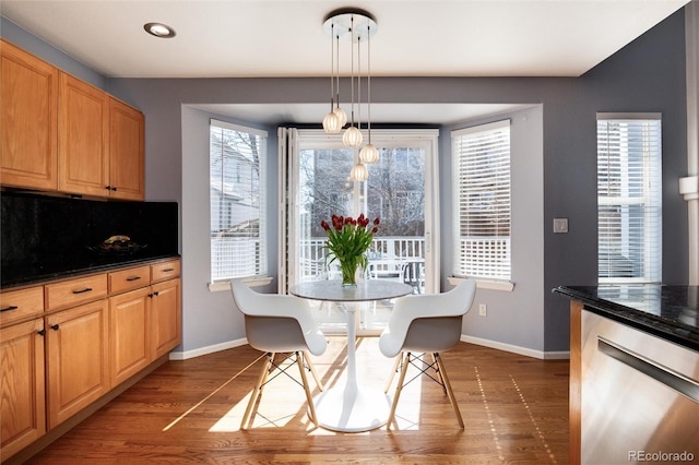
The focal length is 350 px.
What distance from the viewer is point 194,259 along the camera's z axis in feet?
10.4

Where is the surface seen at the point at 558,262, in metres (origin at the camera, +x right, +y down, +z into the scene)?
(1.84, 0.26, 3.10)

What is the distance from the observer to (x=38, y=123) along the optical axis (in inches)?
81.7

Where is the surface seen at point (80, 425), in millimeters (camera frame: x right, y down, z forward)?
(-1606, 1150, 2104)

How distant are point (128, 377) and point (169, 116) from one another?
6.96ft

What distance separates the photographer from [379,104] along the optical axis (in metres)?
3.13

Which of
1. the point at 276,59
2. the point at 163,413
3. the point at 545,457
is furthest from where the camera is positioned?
the point at 276,59

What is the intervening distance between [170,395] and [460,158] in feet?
10.6

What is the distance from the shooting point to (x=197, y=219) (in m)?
3.16

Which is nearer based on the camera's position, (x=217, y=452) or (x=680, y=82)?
(x=217, y=452)

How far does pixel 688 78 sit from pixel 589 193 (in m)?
1.46

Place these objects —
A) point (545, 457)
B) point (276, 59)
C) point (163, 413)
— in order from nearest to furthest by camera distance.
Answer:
point (545, 457), point (163, 413), point (276, 59)

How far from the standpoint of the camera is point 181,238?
10.1 feet

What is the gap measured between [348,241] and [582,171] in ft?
7.54

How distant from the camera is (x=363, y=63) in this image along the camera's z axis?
2871 mm

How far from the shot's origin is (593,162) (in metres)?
3.11

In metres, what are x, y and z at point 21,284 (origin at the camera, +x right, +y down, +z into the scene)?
(-1.54, 0.24, 1.65)

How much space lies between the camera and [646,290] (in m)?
1.33

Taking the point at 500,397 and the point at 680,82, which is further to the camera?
the point at 680,82

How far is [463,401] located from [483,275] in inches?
56.3

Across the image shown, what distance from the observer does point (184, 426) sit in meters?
2.08

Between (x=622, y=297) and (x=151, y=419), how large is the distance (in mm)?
2522
